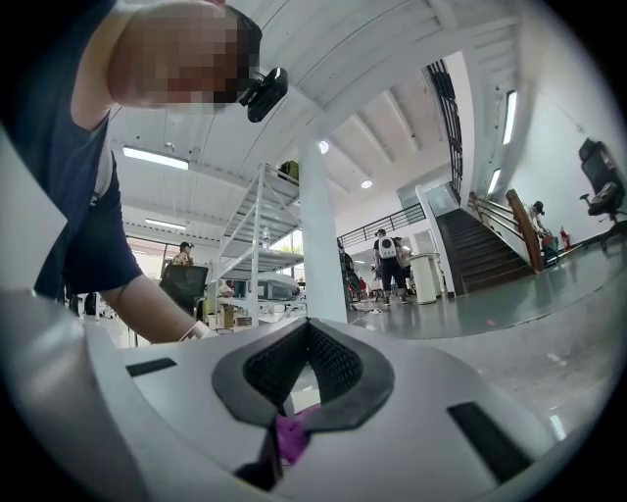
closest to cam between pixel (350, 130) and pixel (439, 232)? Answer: Pixel (439, 232)
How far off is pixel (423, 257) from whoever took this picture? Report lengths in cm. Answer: 199 cm
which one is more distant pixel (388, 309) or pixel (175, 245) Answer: Pixel (175, 245)
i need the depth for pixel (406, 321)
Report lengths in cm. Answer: 117 cm
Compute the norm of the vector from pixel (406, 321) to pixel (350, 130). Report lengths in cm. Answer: 613 cm
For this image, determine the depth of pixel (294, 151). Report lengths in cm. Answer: 199 cm
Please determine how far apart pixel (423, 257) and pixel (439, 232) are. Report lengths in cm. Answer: 54 cm
